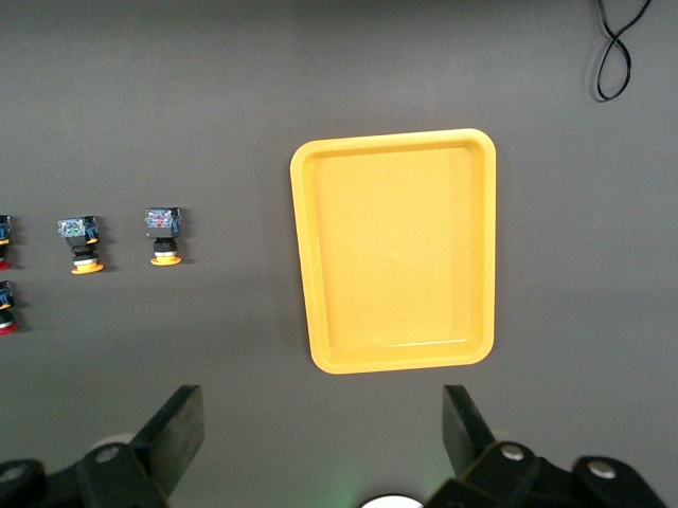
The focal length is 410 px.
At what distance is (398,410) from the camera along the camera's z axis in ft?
2.139

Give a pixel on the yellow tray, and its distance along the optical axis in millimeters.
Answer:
(397, 250), 581 millimeters

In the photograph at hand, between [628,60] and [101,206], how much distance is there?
732mm

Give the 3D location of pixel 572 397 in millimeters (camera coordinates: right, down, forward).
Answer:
(365, 226, 644)

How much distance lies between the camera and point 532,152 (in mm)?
550

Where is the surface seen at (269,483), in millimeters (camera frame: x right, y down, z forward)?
(-123, 386, 689)

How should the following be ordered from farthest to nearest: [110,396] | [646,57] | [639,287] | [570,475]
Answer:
[110,396] > [639,287] > [646,57] > [570,475]

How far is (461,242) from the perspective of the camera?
1.898 ft

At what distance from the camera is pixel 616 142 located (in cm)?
54.6

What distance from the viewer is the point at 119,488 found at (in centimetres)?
8.9

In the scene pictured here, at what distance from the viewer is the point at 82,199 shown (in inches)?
22.49

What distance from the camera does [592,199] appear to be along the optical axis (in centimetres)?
56.6

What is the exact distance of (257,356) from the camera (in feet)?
2.065

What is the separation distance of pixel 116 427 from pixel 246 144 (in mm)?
506

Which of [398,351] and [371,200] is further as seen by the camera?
[398,351]

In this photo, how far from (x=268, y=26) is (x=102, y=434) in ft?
2.211

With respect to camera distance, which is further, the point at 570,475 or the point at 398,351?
the point at 398,351

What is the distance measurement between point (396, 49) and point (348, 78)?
0.234ft
